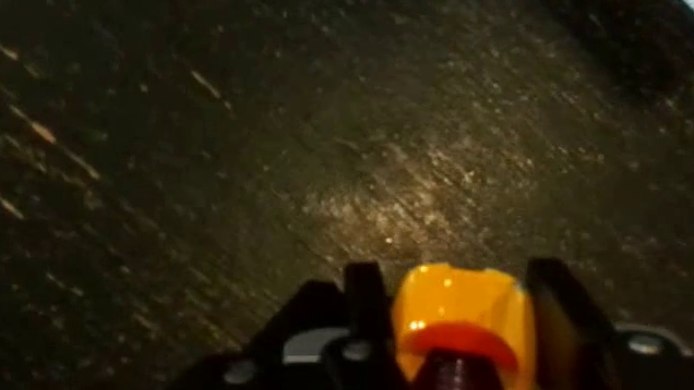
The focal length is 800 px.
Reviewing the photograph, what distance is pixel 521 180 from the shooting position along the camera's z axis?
0.667ft

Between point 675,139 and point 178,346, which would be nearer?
point 178,346

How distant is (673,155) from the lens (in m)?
0.22

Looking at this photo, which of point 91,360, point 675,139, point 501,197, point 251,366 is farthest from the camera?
point 675,139

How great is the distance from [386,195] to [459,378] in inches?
2.33

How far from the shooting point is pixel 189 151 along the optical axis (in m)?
0.17

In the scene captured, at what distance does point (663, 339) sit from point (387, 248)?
69 millimetres

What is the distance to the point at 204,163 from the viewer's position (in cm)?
17.4

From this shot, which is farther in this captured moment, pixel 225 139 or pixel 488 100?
pixel 488 100

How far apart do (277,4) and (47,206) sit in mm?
71

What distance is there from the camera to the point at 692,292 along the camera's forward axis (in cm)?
21.6

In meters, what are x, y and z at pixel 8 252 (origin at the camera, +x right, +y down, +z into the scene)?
(-0.067, 0.011, 0.155)

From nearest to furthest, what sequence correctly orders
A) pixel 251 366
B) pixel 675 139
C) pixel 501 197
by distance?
pixel 251 366, pixel 501 197, pixel 675 139

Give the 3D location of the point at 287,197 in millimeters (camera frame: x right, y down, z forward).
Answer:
(-14, 1, 179)

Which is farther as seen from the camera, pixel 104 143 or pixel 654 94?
pixel 654 94

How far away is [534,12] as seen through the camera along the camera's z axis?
0.710ft

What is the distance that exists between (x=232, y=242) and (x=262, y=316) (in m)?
0.02

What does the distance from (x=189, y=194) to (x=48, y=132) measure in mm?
31

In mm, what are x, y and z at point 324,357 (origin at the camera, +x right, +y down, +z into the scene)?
(-4, 26, 126)

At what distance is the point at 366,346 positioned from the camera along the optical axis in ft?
0.42

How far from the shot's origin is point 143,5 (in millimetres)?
177

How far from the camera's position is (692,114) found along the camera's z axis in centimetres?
22.9

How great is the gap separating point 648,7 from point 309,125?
0.363 ft
